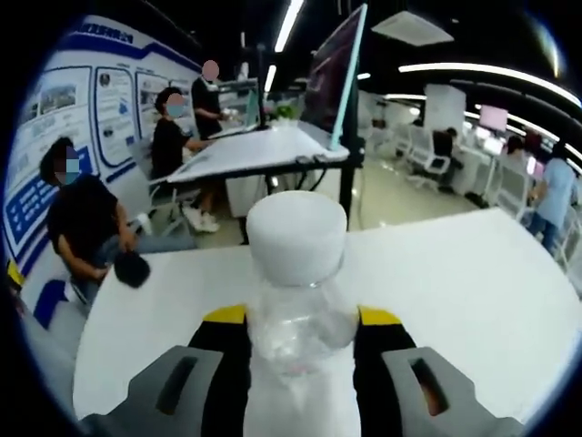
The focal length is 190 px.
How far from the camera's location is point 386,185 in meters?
2.593

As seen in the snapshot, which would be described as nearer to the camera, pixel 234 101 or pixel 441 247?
pixel 441 247

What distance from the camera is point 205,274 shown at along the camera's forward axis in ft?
0.857

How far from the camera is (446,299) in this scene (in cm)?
20.4

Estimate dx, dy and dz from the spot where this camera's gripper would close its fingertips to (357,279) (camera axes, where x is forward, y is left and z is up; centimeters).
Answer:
(12.7, -6.9, -2.6)

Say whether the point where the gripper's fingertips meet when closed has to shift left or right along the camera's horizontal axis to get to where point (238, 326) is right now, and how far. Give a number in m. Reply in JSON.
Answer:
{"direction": "left", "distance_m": 0.041}

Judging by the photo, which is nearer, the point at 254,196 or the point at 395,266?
the point at 395,266

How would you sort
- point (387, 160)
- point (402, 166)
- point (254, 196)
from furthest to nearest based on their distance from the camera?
point (387, 160) > point (402, 166) > point (254, 196)

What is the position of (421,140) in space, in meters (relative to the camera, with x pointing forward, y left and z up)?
(2.262, -1.788, 1.206)

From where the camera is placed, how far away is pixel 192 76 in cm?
251.2

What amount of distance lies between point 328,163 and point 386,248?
177 mm

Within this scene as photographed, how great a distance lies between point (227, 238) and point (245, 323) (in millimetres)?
1582

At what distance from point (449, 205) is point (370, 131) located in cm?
264.2

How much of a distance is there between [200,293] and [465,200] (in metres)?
3.527

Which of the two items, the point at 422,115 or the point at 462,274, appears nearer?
the point at 462,274

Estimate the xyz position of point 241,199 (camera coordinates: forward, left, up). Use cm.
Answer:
(164.6, 52.2, 19.8)

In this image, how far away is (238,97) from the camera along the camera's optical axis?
3.281 m

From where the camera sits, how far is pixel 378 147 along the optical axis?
3844 millimetres

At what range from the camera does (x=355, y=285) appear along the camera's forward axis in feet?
0.806

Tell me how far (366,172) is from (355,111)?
116.74 inches

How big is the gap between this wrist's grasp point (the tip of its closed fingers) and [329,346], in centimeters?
4.6

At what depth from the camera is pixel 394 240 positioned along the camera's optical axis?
1.062ft

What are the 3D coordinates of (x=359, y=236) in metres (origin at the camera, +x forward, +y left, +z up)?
(0.338, -0.107, -0.025)

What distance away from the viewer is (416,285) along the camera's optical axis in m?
0.234

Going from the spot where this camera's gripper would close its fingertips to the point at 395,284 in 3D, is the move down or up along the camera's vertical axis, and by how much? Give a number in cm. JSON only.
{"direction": "down", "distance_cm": 3.3}

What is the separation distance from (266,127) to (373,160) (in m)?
3.086

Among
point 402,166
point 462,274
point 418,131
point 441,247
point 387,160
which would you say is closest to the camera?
point 462,274
